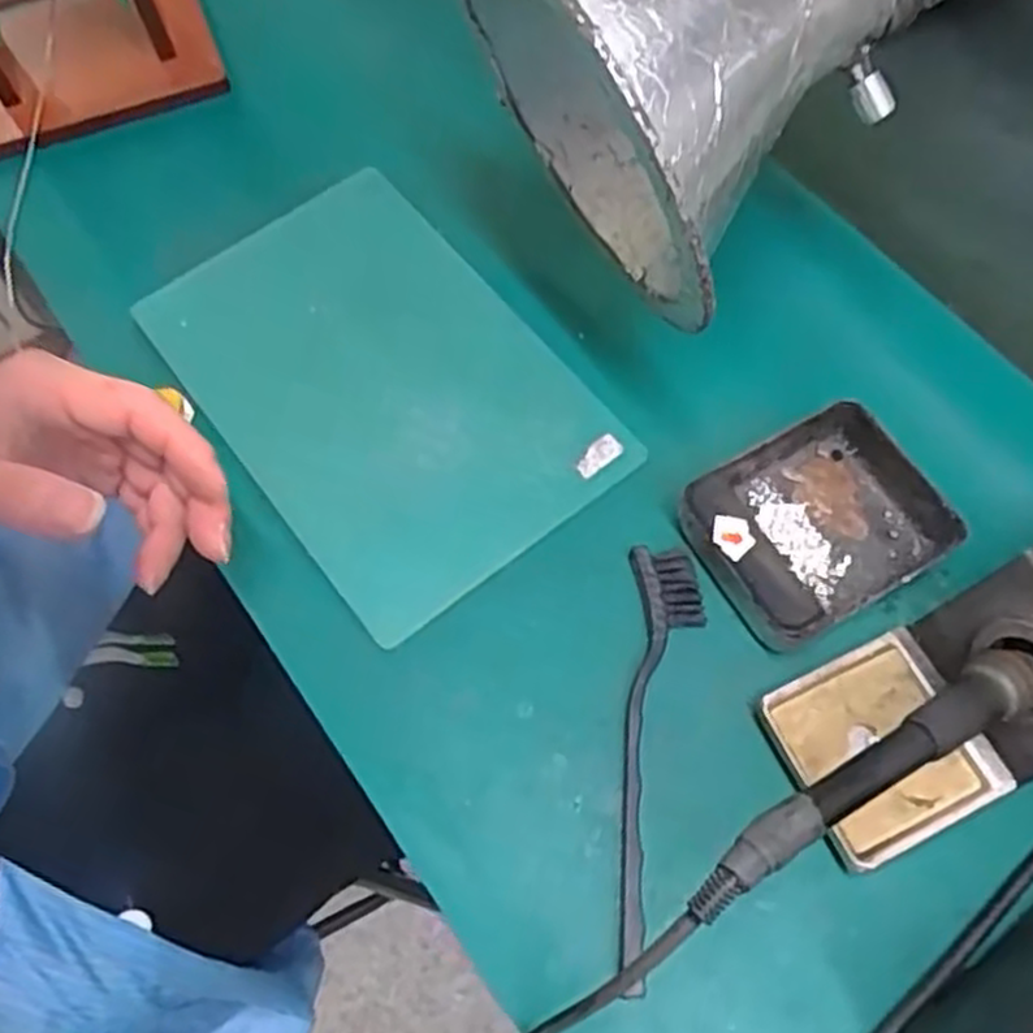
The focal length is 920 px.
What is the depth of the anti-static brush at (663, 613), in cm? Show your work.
Edges: (644, 546), (628, 966)
Actual size across the line of sight ≈ 16.3 cm
Size in pixels = √((644 − 628)² + (966 − 546)²) = 420 px
Depth = focal length × actual size ÷ size in pixels = 920 × 16.3 ÷ 420 = 35.7 cm
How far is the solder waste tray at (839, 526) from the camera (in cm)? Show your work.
Edges: (714, 583), (913, 464)
Actual size across the line of sight ≈ 9.6 cm
Size in pixels = √((913 − 714)² + (583 − 464)²) = 232 px
Depth = focal length × actual size ÷ size in pixels = 920 × 9.6 ÷ 232 = 38.1 cm
